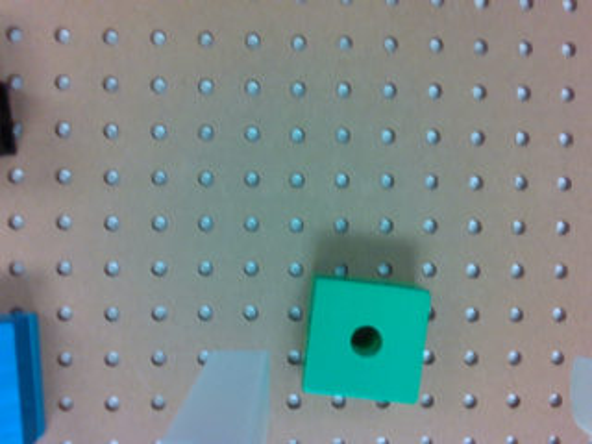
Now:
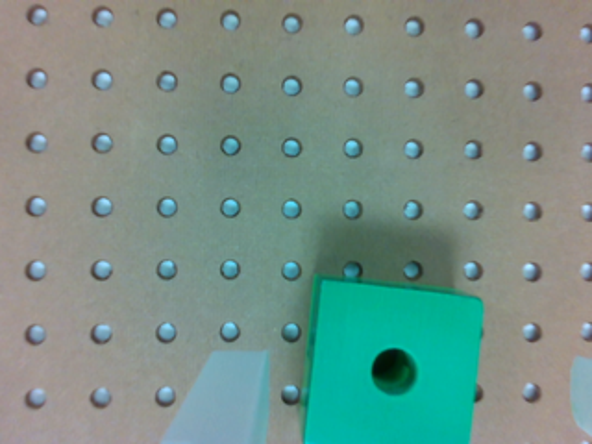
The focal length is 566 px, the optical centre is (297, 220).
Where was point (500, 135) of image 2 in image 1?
[451, 171]
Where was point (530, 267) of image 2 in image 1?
[471, 267]
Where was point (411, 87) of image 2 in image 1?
[386, 135]
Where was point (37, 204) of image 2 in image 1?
[112, 221]
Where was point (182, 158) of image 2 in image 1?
[216, 188]
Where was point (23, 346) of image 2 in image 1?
[104, 323]
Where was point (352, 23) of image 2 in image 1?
[343, 87]
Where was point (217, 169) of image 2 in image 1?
[242, 196]
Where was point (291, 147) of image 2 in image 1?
[296, 179]
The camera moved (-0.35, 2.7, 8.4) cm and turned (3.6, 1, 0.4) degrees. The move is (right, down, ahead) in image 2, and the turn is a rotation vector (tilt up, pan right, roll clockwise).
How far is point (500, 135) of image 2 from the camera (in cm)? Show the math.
Same point in image 1: (451, 171)
Lens distortion: small
With the camera's turn undone = (451, 171) rotated by (-3.6, -1, -0.4) degrees = (440, 206)
Parallax in y = 206 - 135 = 71 px
Pixels from centre = 206 - 220 = -14 px
Depth = (focal length · move down - pixels from centre · move ahead) / parallax = (566 · 2.7 - (-14) · 8.4) / 71 = (1528.2 - (-117.6)) / 71 = 1645.8 / 71 = 23.2 cm
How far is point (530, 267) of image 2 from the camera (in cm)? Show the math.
Same point in image 1: (471, 267)
Lens distortion: small
With the camera's turn undone = (471, 267) rotated by (-3.6, -1, -0.4) degrees = (462, 302)
Parallax in x = 462 - 530 = -68 px
Pixels from centre = 462 - 297 = 165 px
Depth = (focal length · move right - pixels from centre · move ahead) / parallax = (566 · (-0.35) - 165 · 8.4) / (-68) = (-198.1 - 1386) / (-68) = -1584.1 / (-68) = 23.3 cm
